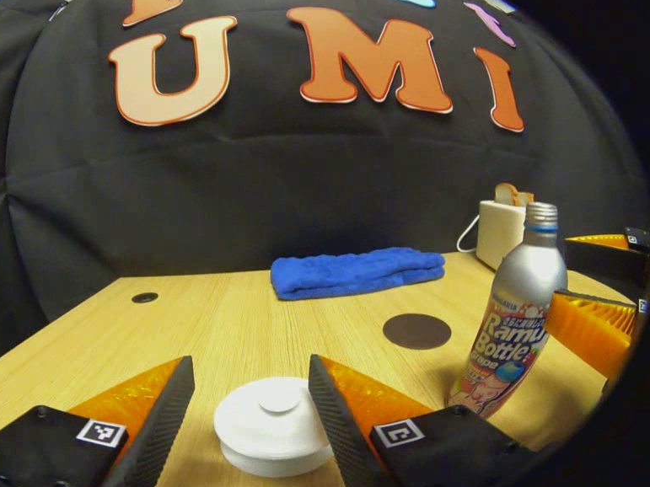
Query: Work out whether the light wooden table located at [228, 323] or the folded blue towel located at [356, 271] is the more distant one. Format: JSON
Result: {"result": "folded blue towel"}
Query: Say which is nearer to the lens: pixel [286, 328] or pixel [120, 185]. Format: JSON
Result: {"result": "pixel [286, 328]"}
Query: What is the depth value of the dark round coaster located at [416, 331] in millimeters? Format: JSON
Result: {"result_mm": 353}
